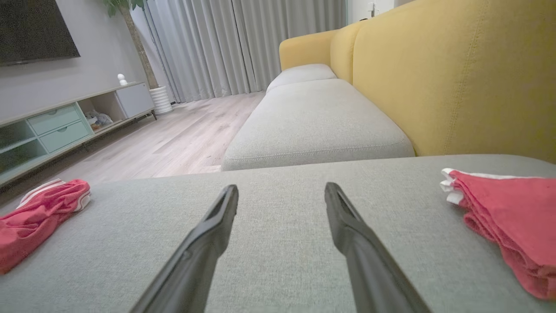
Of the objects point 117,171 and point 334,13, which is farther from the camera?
point 334,13

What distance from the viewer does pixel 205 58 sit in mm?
3505

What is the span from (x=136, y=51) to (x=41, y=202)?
358.2 centimetres

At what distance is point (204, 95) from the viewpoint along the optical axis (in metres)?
3.831

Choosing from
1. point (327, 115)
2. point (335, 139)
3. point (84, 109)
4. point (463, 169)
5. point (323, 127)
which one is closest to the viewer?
point (463, 169)

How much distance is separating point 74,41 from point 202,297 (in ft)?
11.127

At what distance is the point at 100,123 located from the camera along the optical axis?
2.307 m

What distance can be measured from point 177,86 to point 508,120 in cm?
431.7

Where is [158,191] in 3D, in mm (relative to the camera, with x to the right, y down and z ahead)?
(-251, 34, 445)

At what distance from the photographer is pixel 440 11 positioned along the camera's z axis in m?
0.479

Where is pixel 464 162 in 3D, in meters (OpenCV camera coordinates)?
(0.333, -0.021, 0.376)

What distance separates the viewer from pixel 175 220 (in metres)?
0.338

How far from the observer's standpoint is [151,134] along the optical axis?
234.6cm

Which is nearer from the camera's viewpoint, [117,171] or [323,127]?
[323,127]

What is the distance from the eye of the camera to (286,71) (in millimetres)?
2411

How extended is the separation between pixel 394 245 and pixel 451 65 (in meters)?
0.453

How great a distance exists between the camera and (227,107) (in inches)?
114.86

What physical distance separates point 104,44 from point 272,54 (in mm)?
2242

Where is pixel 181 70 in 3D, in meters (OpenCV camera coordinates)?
(-1.658, -1.783, 3.644)

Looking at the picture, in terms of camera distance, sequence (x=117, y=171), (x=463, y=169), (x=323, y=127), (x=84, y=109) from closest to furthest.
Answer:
(x=463, y=169) < (x=323, y=127) < (x=117, y=171) < (x=84, y=109)

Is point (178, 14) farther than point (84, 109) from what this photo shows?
Yes

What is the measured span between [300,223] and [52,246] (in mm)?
410

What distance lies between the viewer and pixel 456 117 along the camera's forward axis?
47.4 centimetres
